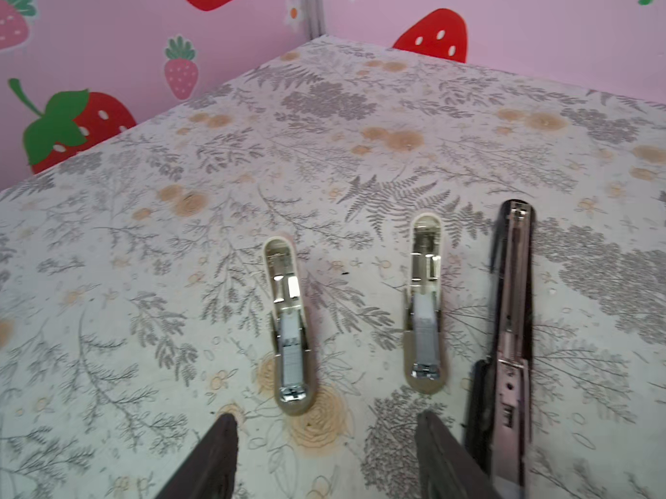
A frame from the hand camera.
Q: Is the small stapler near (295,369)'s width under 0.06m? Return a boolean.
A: True
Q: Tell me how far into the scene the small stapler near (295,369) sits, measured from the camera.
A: 21.4cm.
